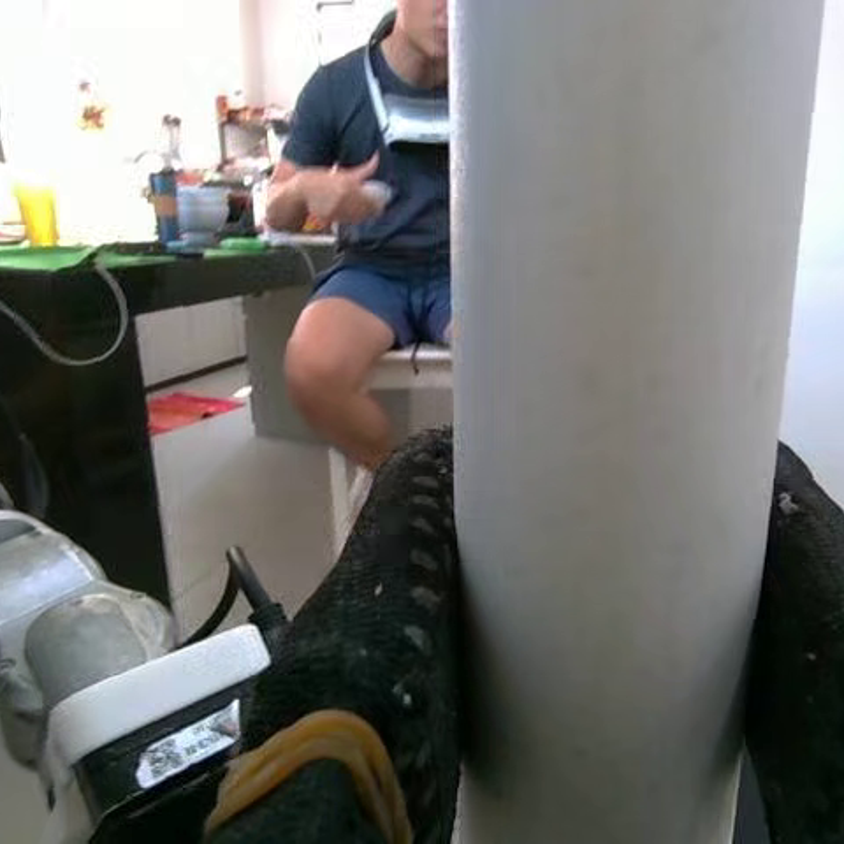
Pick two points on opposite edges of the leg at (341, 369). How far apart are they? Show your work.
Actual size ≈ 25.9 cm
Edges: (333, 443), (354, 268)
Size in pixels = sqrt((354 - 333)^2 + (443 - 268)^2) = 176 px
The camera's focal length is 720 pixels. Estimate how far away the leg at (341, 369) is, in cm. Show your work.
Depth = focal length * actual size / size in pixels = 720 * 25.9 / 176 = 106.0 cm
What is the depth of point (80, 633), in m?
0.251
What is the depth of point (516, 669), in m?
0.067
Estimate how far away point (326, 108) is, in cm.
102.6
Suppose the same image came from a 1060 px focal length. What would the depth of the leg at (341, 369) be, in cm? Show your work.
Depth = focal length * actual size / size in pixels = 1060 * 25.9 / 176 = 156.0 cm
